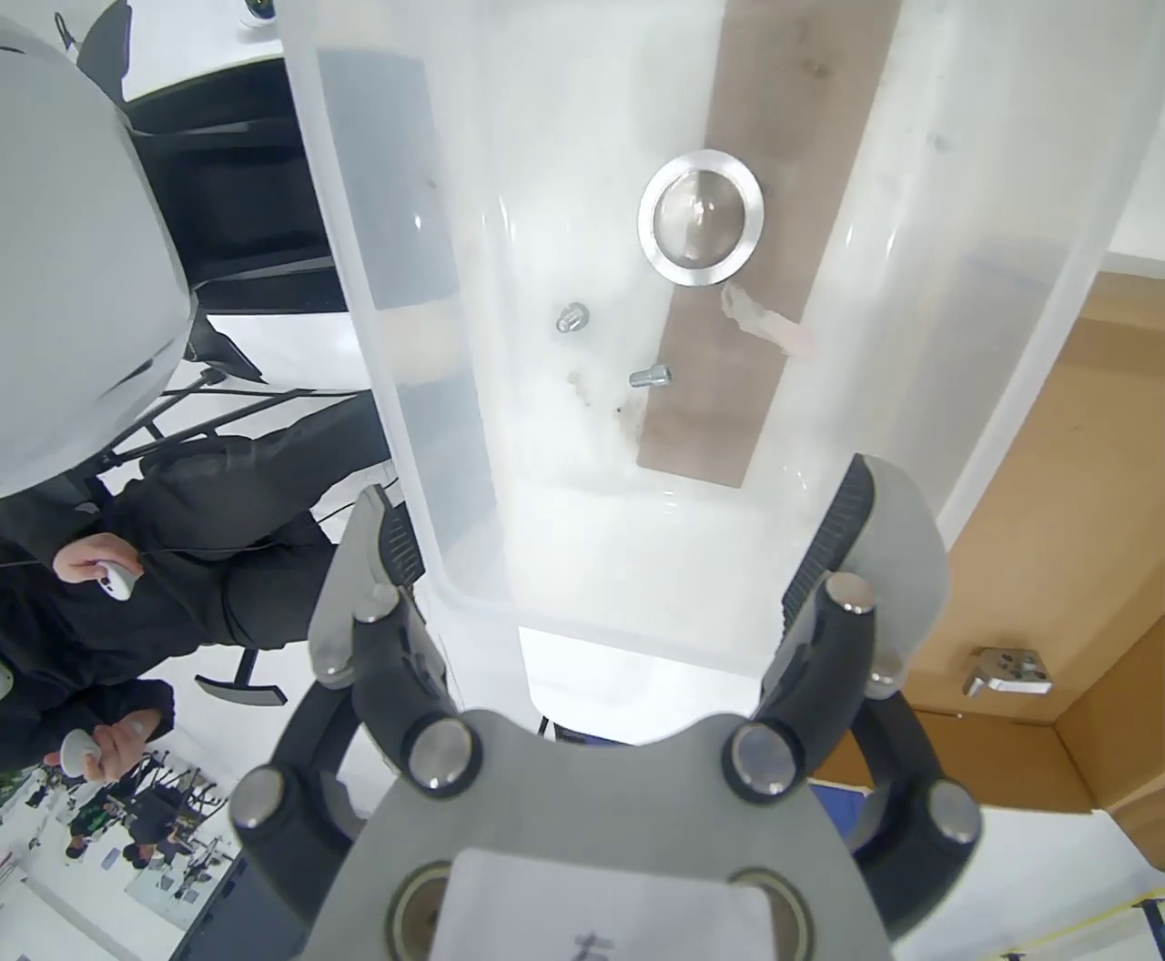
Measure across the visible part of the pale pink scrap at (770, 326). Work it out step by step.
Actual span ≈ 5.0 cm
Opposite edges: (721, 296), (810, 351)
Span in the image = √((810 − 721)² + (351 − 296)²) = 105 px
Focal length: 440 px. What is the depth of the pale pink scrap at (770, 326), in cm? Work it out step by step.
Depth = focal length × actual span ÷ span in the image = 440 × 5.0 ÷ 105 = 21.0 cm
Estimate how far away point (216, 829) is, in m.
4.11
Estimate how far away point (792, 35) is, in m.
0.15
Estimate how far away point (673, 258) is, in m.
0.20
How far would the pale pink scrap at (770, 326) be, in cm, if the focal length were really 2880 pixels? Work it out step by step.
Depth = focal length × actual span ÷ span in the image = 2880 × 5.0 ÷ 105 = 137.1 cm
